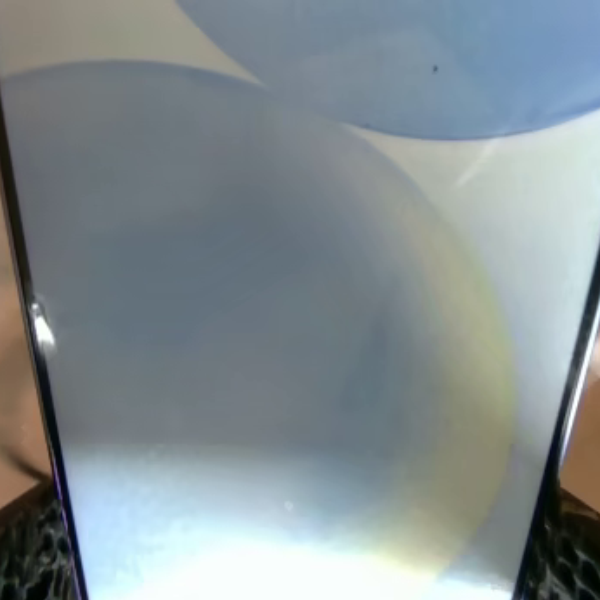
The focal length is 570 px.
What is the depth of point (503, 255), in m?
0.071
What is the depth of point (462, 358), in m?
0.076
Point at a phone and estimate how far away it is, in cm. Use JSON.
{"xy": [316, 179], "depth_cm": 6.8}
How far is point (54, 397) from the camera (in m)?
0.079
